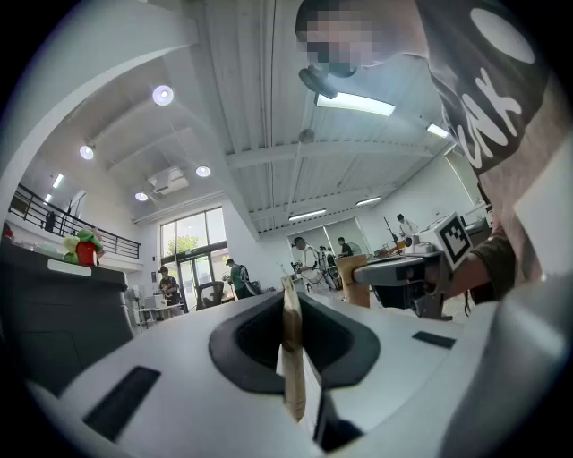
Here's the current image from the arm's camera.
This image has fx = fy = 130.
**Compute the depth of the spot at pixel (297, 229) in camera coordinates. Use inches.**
Approximately 204.9 in.

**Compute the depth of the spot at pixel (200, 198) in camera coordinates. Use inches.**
Approximately 181.9 in.

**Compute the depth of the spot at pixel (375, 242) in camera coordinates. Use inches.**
Approximately 214.3 in.

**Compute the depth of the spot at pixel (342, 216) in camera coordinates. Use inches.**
Approximately 220.9 in.

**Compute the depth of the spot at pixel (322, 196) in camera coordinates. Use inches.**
Approximately 149.6 in.

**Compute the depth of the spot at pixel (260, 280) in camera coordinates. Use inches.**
Approximately 174.4 in.

